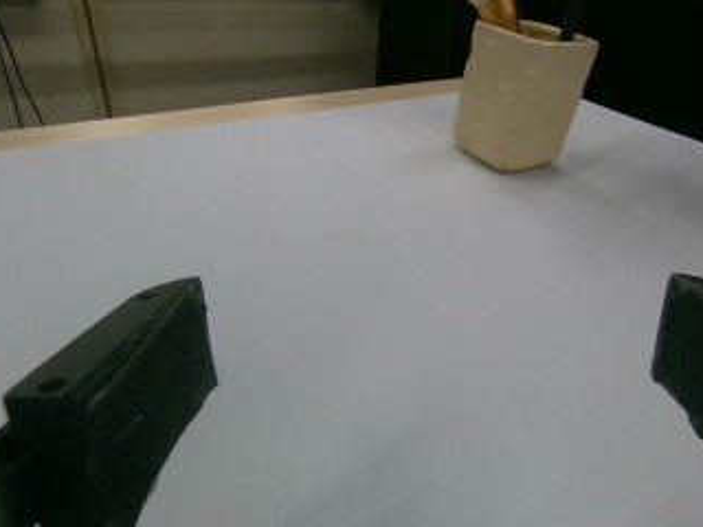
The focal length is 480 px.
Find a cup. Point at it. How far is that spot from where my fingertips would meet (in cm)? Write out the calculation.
Where the fingertips would meet: pixel (425, 295), depth ≈ 11.4 cm
Cup: pixel (528, 71), depth ≈ 36.0 cm
Forward = object depth - fingertip depth = 36.0 - 11.4 = 24.6 cm
Right of the fingertips ≈ 9.9 cm
Down from the fingertips ≈ -15.4 cm
Total distance = √(forward² + right² + down²) = √(24.6² + 9.9² + (-15.4)²) = 30.7 cm
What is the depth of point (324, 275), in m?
0.27
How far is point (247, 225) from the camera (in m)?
0.30
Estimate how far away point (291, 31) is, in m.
1.54
